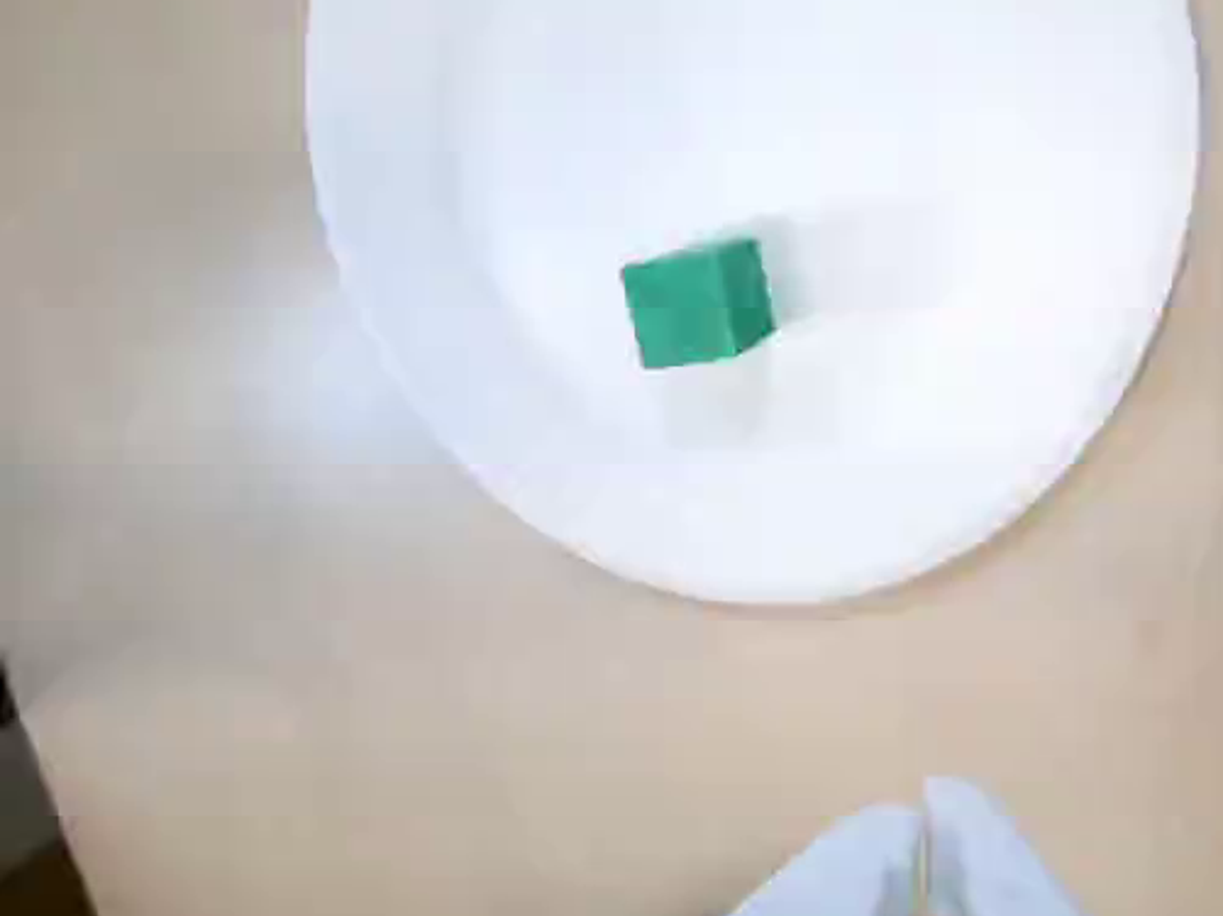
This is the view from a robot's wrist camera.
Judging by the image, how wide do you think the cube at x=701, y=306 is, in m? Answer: 0.031 metres
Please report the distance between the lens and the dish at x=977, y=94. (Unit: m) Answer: 0.161 metres
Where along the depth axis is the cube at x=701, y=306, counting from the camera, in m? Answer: 0.177 metres
